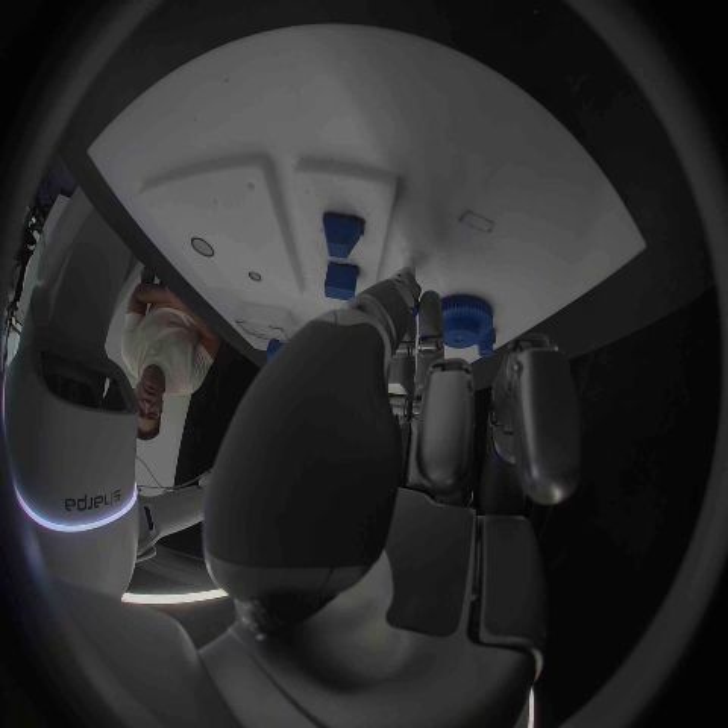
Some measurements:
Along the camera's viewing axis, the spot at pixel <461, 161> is 3 in out.
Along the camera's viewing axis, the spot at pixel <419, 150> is 3 in out.
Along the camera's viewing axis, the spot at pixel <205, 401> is 51 in out.
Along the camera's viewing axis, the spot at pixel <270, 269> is 6 in out.
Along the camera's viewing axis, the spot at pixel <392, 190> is 3 in out.
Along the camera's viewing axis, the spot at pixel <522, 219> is 3 in out.
